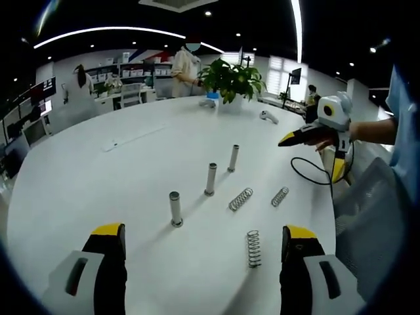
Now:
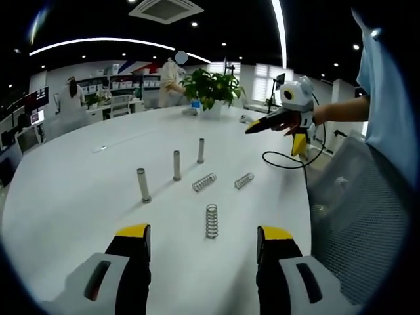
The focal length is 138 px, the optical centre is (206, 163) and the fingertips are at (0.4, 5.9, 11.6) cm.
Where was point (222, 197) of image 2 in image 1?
[260, 216]
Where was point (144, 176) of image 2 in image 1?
[178, 203]
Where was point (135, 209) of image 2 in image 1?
[164, 233]
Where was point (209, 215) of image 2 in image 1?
[249, 241]
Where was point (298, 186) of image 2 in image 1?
[326, 202]
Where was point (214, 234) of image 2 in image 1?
[256, 262]
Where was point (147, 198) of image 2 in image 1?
[179, 221]
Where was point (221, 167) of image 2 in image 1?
[253, 177]
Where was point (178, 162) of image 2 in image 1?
[213, 176]
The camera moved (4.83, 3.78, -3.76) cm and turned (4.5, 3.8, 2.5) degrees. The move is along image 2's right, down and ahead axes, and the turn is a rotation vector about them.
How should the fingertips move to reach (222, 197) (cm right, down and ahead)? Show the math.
Same point in image 1: (260, 216)
Lens distortion: too large to triangulate
Depth: about 23.0 cm
Right of the camera: about 2.8 cm
Down from the camera: about 5.8 cm
From the fingertips = (right, down, depth) - fingertips = (2.8, 5.8, 23.0) - (0.4, 5.9, 11.6) = (2.4, -0.1, 11.4) cm
Would the fingertips close on that exact spot? no
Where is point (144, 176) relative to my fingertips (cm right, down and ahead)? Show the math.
Same point in image 1: (178, 203)
Lens distortion: small
Without the rotation = (178, 203) rotated by (-4.5, -3.8, -2.5) degrees = (170, 217)
Parallax in y = 217 - 176 = 41 px
Pixels from centre = 217 - 163 = 54 px
Depth = (focal length * move down - pixels from centre * move ahead) / parallax = (138 * 3.78 - 54 * (-3.76)) / 41 = (521.64 - (-203.04)) / 41 = 724.68 / 41 = 17.7 cm
Right of the camera: about -8.5 cm
Down from the camera: about 1.9 cm
From the fingertips = (right, down, depth) - fingertips = (-8.5, 1.9, 17.7) - (0.4, 5.9, 11.6) = (-8.9, -4.0, 6.1) cm
Would the fingertips close on that exact spot? no
